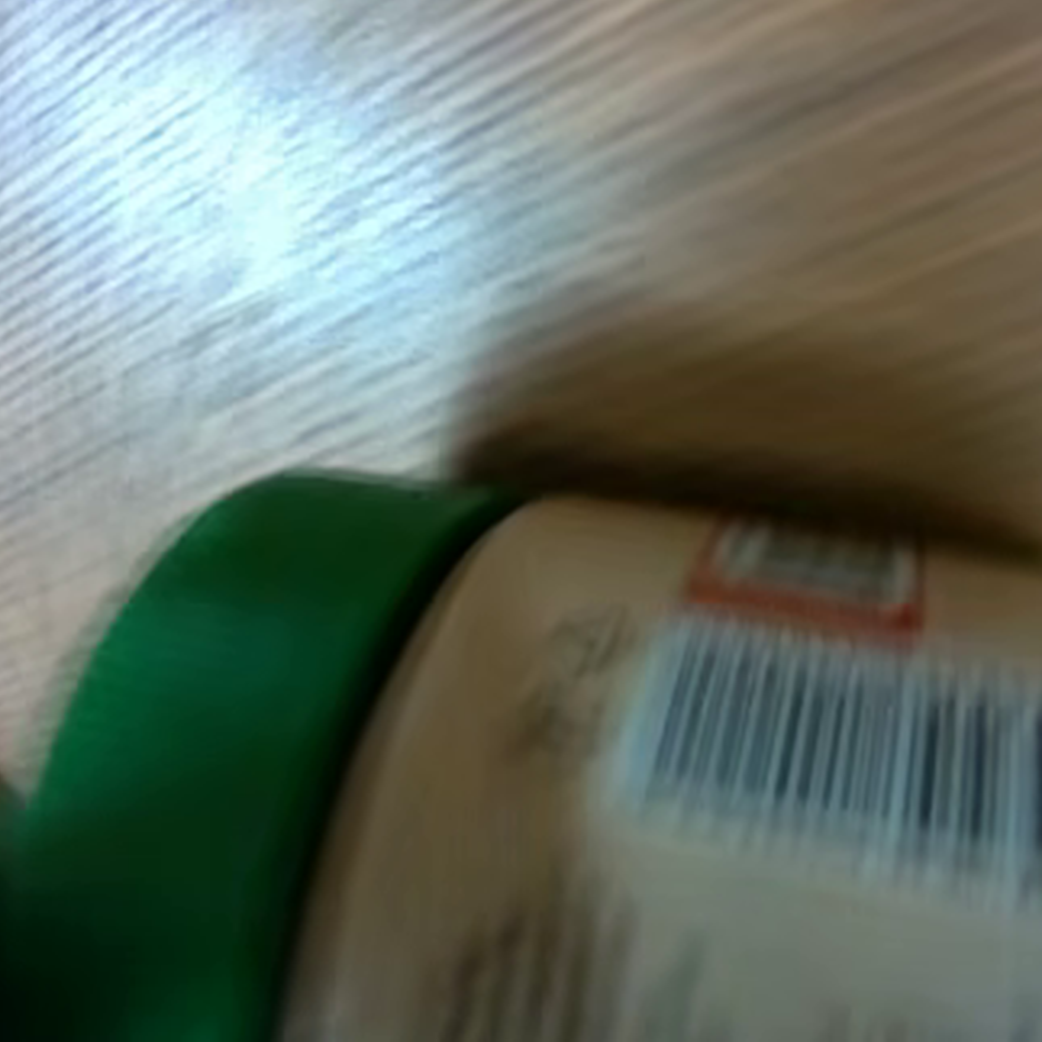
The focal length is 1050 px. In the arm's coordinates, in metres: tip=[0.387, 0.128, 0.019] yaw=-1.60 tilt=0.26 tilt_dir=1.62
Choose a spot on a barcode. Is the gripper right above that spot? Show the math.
Barcode: pixel (943, 769)
Where the gripper would land: (698, 663)
Error right in the image: about 0.024 m
Error up in the image: about 0.027 m (measured parallel to the ground, though from here the point appears below the landing spot)
Image right, in the arm's axes = (cos(yaw), sin(yaw)) = (cos(-1.60), sin(-1.60)) = (-0.029, -1.000)
Image up, in the arm's axes = (-sin(yaw), cos(yaw)) = (1.000, -0.029)
Move = error right * image right + error up * image up = 0.024 * (-0.029, -1.000) + 0.027 * (1.000, -0.029) = (0.026, -0.025) m
New position = tip + move = (0.387, 0.128) + (0.026, -0.025) = (0.413, 0.103) m
Length of the move = sqrt(0.026^2 + (-0.025)^2) = 0.036 m
Lined up (within 0.02 m)? 0.036 >= 0.02, so no
